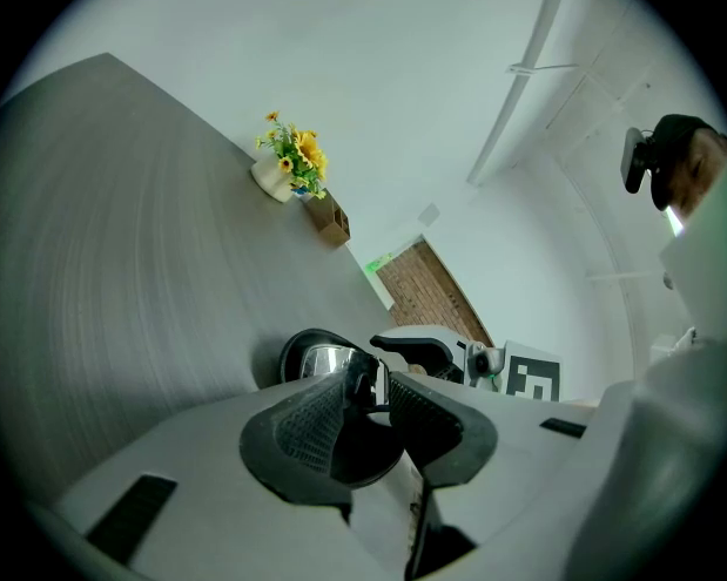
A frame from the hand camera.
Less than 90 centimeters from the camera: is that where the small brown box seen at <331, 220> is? Yes.
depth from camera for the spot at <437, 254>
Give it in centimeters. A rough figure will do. 173 centimeters or so.
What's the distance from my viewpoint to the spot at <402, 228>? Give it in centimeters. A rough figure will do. About 176 centimeters.
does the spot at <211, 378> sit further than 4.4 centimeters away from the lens Yes.
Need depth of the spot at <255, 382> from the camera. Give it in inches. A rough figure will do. It's 5 inches away.
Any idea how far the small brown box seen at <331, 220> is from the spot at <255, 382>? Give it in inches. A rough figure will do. roughly 24 inches
